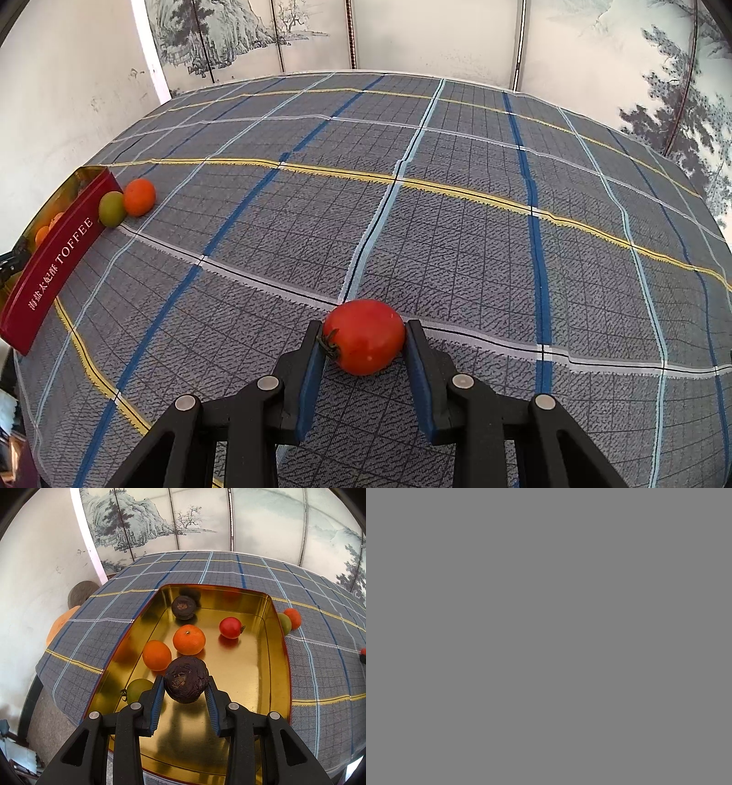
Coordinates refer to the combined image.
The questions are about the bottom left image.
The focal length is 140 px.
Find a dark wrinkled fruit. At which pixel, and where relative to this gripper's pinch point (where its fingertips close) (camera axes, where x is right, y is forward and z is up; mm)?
(186, 679), offset (3, -30, 8)

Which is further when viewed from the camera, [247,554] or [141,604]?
[247,554]

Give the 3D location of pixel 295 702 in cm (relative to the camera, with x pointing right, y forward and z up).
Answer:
(13.7, 12.0, -7.4)

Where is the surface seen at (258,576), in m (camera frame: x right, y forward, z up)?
(0.210, 0.320, 0.186)

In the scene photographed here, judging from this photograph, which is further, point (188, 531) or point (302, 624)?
point (188, 531)

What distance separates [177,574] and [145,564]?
0.680 feet

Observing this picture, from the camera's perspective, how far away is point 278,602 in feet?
0.784

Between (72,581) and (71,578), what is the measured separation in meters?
0.027

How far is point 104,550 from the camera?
1.128 metres

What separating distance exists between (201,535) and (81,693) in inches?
43.02

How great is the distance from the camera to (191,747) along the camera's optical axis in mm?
115

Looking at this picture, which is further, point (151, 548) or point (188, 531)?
point (151, 548)

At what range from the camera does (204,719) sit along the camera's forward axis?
133 millimetres

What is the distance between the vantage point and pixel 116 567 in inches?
51.05

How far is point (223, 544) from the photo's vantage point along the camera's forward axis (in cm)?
74.4

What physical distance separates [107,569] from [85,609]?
144.2 cm

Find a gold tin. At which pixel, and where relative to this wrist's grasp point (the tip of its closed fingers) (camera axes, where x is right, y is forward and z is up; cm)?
(278, 671), offset (10.3, -0.5, 0.4)

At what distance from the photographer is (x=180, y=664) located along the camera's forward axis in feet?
0.357

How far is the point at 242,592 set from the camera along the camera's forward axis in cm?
19.2
